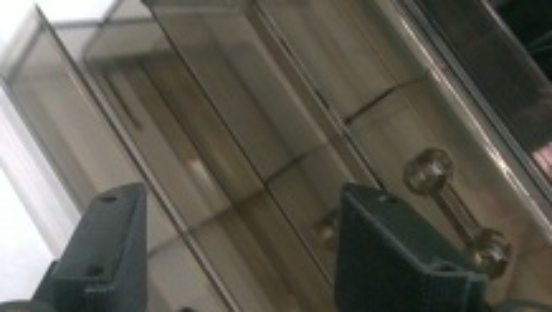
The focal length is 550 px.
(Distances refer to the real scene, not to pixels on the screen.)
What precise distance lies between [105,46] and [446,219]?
0.13m

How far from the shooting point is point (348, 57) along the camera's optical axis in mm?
158

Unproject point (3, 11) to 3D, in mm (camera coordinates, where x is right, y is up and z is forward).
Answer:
(-97, 52, 188)

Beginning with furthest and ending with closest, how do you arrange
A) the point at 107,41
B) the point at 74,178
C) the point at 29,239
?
the point at 107,41, the point at 74,178, the point at 29,239

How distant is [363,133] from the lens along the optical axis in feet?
0.53

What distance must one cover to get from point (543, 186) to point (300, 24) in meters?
0.07

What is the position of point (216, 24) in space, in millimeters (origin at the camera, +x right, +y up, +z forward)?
(-19, 41, 175)

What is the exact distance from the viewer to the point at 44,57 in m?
0.19

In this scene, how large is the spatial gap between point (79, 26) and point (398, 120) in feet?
0.41

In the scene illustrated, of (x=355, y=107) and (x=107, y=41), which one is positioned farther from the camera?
(x=107, y=41)

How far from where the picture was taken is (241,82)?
0.17 meters

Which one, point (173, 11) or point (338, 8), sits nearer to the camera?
point (338, 8)

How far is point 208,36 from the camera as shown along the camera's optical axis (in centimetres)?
17.7

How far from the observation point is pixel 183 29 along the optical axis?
0.18 m

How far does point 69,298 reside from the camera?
0.219 ft

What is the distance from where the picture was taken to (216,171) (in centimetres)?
18.5

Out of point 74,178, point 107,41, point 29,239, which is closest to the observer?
point 29,239

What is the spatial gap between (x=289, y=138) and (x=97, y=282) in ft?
0.36

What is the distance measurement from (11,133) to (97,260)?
10.8 cm

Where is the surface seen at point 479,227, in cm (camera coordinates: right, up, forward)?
(5.1, -1.8, 14.9)

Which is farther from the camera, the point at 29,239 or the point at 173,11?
the point at 173,11

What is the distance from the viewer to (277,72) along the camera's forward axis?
16.9cm

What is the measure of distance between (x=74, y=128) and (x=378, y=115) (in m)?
0.10
